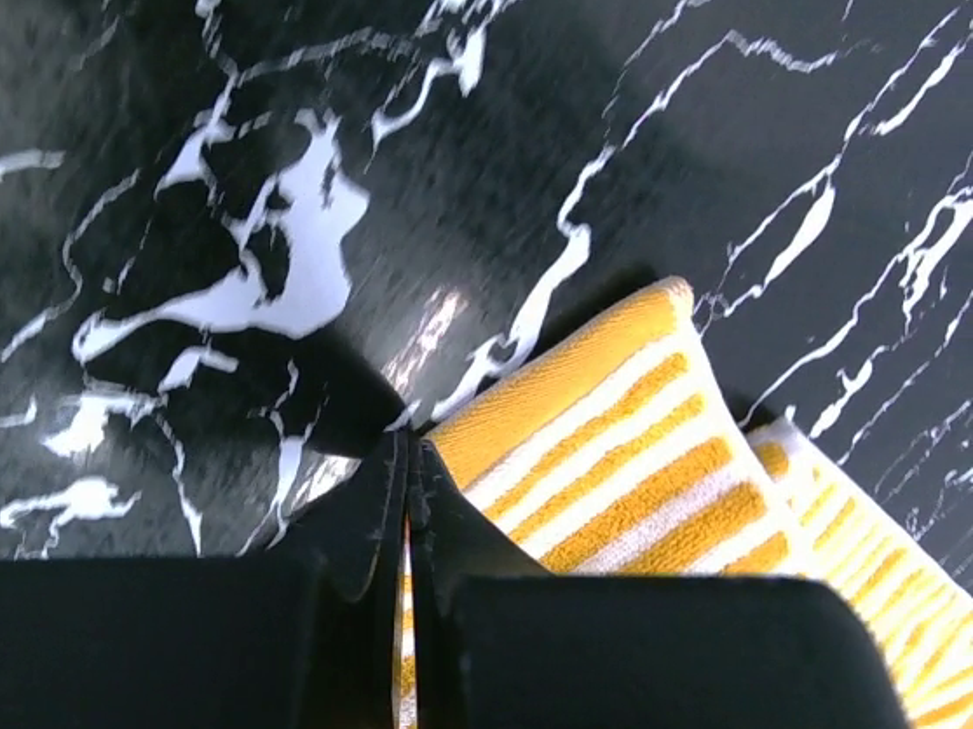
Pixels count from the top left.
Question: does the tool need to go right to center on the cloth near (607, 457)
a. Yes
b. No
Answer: a.

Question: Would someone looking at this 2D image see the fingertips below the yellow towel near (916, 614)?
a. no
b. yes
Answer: a.

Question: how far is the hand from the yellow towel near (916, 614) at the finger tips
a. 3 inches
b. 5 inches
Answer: b.

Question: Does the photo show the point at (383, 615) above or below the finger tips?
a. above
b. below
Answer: b.

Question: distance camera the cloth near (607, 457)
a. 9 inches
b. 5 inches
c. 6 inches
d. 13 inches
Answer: c.

